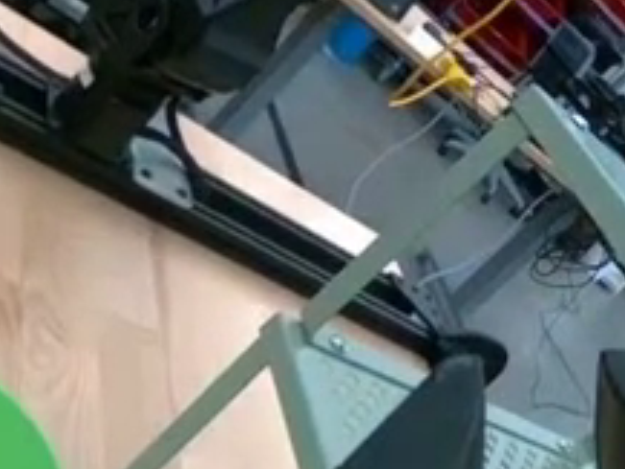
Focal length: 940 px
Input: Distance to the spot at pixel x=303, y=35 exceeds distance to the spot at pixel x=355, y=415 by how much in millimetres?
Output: I'd say 2329 mm.
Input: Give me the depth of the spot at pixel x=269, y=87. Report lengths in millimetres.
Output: I'd estimate 2855 mm.
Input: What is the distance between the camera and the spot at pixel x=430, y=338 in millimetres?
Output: Roughly 841 mm.
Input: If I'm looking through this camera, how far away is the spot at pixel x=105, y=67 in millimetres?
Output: Estimated at 629 mm.
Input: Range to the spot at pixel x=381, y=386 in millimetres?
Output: It's about 390 mm away.
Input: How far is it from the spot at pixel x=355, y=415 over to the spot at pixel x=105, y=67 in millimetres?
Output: Roughly 358 mm in a straight line.
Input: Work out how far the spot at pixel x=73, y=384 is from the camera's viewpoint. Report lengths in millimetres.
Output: Approximately 511 mm.
